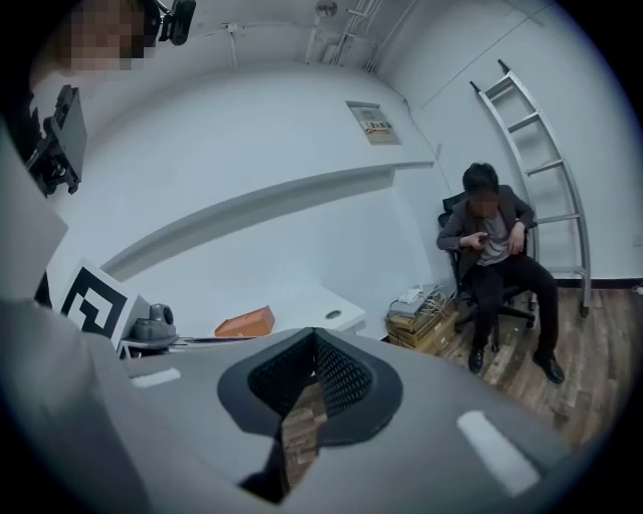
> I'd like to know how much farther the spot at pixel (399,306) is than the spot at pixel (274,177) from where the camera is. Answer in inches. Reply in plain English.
The offset in depth of the spot at pixel (399,306) relative to the spot at pixel (274,177) is 6.9 inches.
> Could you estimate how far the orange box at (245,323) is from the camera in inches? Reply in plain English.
From the lens, the orange box at (245,323) is about 22.9 inches away.
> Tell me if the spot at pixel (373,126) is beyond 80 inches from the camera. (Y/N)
N.
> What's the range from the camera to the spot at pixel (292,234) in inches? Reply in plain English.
The distance from the camera to the spot at pixel (292,234) is 42.1 inches.
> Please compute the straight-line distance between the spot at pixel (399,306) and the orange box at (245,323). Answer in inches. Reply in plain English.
Taking depth into account, the spot at pixel (399,306) and the orange box at (245,323) are 42.6 inches apart.
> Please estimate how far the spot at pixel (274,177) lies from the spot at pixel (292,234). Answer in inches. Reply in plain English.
The straight-line distance between the spot at pixel (274,177) and the spot at pixel (292,234) is 16.1 inches.
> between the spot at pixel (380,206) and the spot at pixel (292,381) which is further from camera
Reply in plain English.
In terms of distance to the camera, between the spot at pixel (380,206) and the spot at pixel (292,381) the larger belongs to the spot at pixel (380,206).
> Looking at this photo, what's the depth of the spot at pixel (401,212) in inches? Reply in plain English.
The camera sees the spot at pixel (401,212) at a depth of 51.4 inches.
